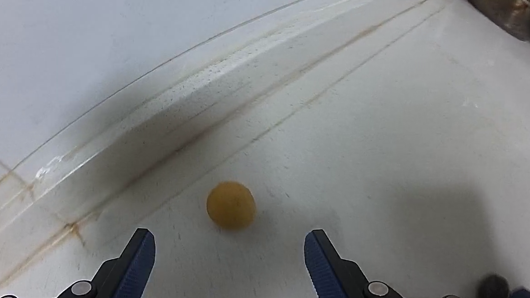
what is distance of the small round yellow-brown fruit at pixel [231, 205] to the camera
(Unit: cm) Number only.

15.2

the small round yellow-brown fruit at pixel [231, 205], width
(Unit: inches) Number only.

1.1

